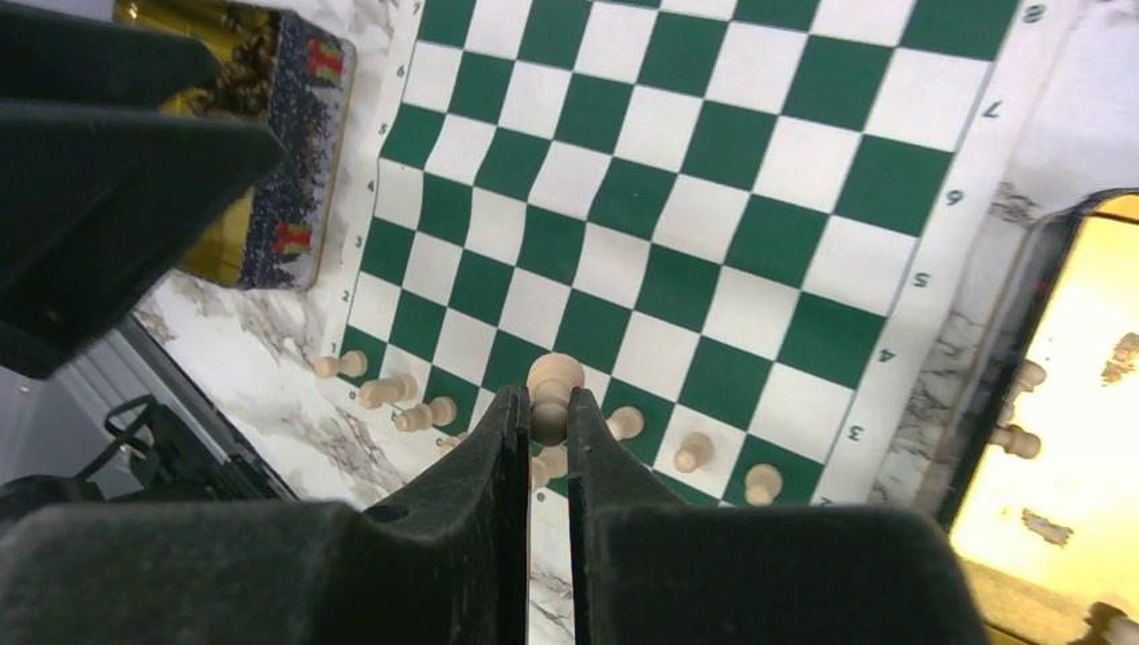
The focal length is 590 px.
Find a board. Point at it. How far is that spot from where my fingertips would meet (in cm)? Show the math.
Where the fingertips would meet: pixel (552, 399), depth: about 14.9 cm
Board: pixel (674, 200), depth: about 28.8 cm
Forward = object depth - fingertip depth = 28.8 - 14.9 = 13.9 cm
Right of the fingertips: about 5.6 cm
Down from the fingertips: about -8.0 cm
Total distance = sqrt(forward^2 + right^2 + down^2) = sqrt(13.9^2 + 5.6^2 + (-8.0)^2) = 17.0 cm
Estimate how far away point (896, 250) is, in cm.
24.9
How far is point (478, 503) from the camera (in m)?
0.08
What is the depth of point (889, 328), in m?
0.25
